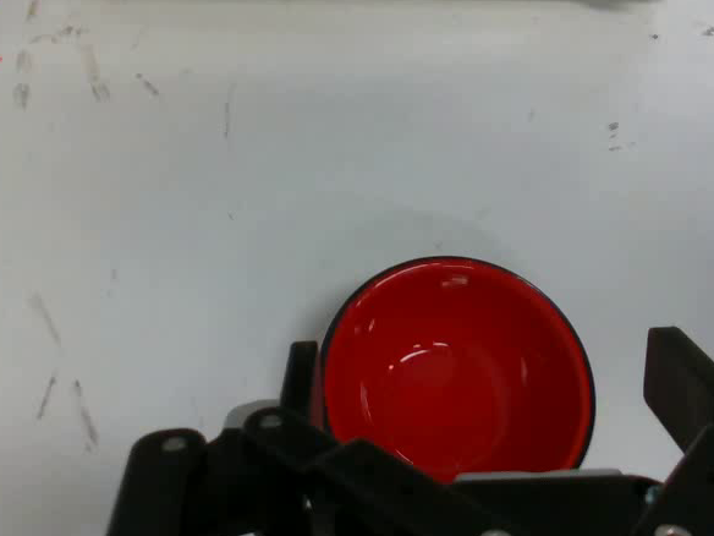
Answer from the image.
Subtracting the depth of pixel (404, 395) from that of pixel (576, 230) gives 7.3 cm.
The z-distance from the camera to pixel (201, 267) is 50.5 cm.
In camera coordinates, the tabletop located at (269, 197) has a depth of 53.0 cm.
Measured from the camera, pixel (444, 44) is 59.7 cm away.
The estimated depth of pixel (600, 236) from the camera is 52.6 cm.
The distance of the tabletop located at (269, 197) from pixel (653, 204) is about 27.7 cm.
